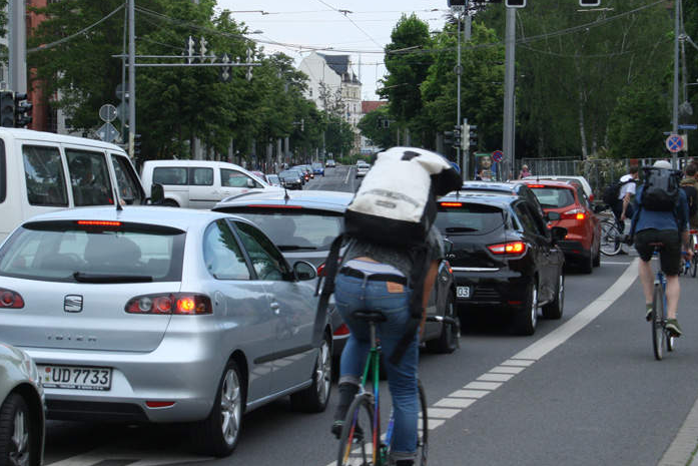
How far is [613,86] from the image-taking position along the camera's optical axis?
7641 cm

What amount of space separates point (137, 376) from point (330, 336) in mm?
2810

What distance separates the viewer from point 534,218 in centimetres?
1684

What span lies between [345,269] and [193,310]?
186cm

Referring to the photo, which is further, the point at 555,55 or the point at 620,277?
the point at 555,55

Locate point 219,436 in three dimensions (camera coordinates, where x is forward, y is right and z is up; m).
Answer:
(7.69, -0.75, -1.18)

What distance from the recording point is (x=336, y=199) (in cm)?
1164

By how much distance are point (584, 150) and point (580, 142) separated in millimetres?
2971

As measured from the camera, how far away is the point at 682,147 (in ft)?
164

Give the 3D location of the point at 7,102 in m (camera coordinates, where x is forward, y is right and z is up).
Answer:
(25.55, -6.64, 2.53)

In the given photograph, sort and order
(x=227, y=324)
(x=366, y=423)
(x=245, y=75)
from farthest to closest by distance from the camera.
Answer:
(x=245, y=75) > (x=227, y=324) > (x=366, y=423)

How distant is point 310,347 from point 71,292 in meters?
2.11

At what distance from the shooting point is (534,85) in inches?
3079

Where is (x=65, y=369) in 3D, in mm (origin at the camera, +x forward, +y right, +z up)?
(7440, -1602, -770)

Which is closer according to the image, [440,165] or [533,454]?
[440,165]

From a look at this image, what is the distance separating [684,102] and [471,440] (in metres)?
57.6

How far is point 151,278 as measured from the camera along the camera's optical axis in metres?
7.57

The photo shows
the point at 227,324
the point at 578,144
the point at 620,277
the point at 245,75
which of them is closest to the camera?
the point at 227,324

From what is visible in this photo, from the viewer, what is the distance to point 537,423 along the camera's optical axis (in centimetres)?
923

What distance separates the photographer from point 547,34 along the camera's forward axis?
73.4 meters

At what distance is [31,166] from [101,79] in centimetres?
5994

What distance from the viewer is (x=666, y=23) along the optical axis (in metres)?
75.6
